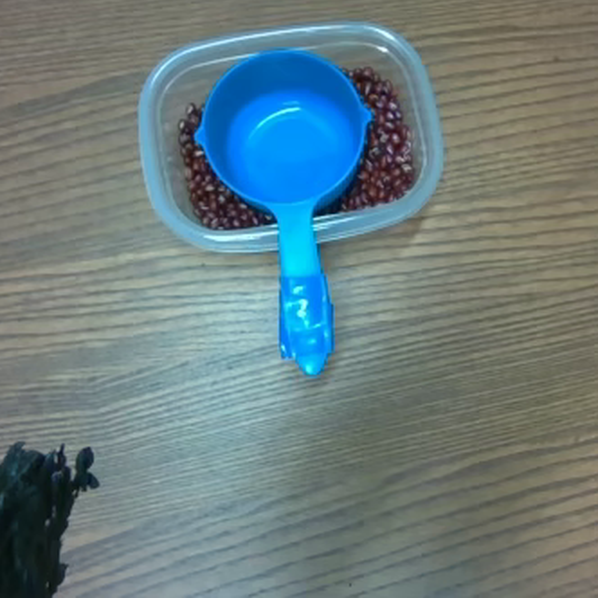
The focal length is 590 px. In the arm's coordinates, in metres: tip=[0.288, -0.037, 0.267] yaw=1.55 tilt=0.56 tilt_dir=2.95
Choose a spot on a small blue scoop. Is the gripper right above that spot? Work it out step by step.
Small blue scoop: pixel (281, 135)
Where the gripper would land: (313, 380)
Offset right in the image ~ -0.022 m
Offset up in the image ~ 0.149 m
Image right, in the arm's axes = (cos(yaw), sin(yaw)) = (cos(1.55), sin(1.55)) = (0.021, 1.000)
Image up, in the arm's axes = (-sin(yaw), cos(yaw)) = (-1.000, 0.021)
Move = offset right * image right + offset up * image up = -0.022 * (0.021, 1.000) + 0.149 * (-1.000, 0.021) = (-0.149, -0.019) m
Goal = tip + move = (0.288, -0.037) + (-0.149, -0.019) = (0.139, -0.056) m
Distance to move = sqrt((-0.149)**2 + (-0.019)**2) = 0.150 m
Lined up (within 0.02 m)? 0.150 >= 0.02, so no
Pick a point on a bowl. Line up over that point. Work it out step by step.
Bowl: pixel (357, 45)
Where the gripper would land: (313, 380)
Offset right in the image ~ 0.021 m
Offset up in the image ~ 0.193 m
Image right, in the arm's axes = (cos(yaw), sin(yaw)) = (cos(1.55), sin(1.55)) = (0.021, 1.000)
Image up, in the arm's axes = (-sin(yaw), cos(yaw)) = (-1.000, 0.021)
Move = offset right * image right + offset up * image up = 0.021 * (0.021, 1.000) + 0.193 * (-1.000, 0.021) = (-0.193, 0.025) m
Goal = tip + move = (0.288, -0.037) + (-0.193, 0.025) = (0.095, -0.012) m
Distance to move = sqrt((-0.193)**2 + 0.025**2) = 0.195 m
Already lined up (within 0.02 m)? 0.195 >= 0.02, so no
